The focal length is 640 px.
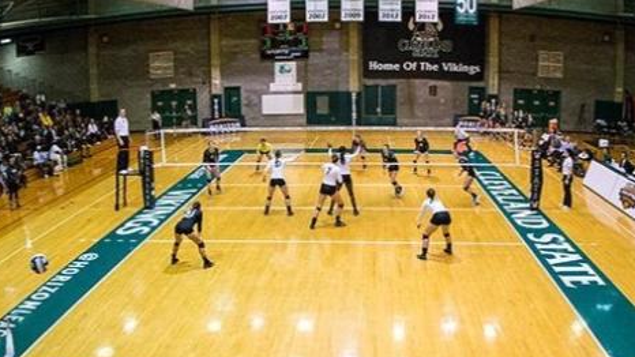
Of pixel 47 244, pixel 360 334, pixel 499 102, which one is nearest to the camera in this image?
pixel 360 334

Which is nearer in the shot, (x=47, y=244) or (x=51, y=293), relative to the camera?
(x=51, y=293)

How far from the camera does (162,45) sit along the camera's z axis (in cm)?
3769

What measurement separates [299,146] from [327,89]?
7.32 metres

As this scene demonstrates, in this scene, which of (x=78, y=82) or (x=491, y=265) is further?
(x=78, y=82)

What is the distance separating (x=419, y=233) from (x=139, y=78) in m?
26.0

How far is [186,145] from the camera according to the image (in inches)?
1279

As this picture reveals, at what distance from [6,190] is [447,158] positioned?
1743 centimetres

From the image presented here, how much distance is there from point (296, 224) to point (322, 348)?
7429 mm

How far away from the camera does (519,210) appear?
19.4m

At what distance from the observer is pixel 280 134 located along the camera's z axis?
36.4m

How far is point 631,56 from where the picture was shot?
120 ft

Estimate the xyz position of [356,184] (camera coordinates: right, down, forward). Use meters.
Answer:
(1.39, 0.21, 23.02)

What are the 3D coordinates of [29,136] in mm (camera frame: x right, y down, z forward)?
(-13078, -1894, 28655)

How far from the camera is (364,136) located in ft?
113

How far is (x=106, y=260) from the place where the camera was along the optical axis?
15.5 metres

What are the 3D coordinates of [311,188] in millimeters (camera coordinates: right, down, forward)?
(-225, 347, 22423)

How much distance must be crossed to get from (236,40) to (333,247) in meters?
24.1

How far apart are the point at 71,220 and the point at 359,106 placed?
21.7 metres

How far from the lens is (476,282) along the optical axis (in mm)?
13774

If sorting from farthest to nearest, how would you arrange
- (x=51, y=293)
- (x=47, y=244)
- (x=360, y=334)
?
(x=47, y=244) > (x=51, y=293) > (x=360, y=334)

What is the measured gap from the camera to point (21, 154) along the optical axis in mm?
25907

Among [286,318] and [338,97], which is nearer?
[286,318]
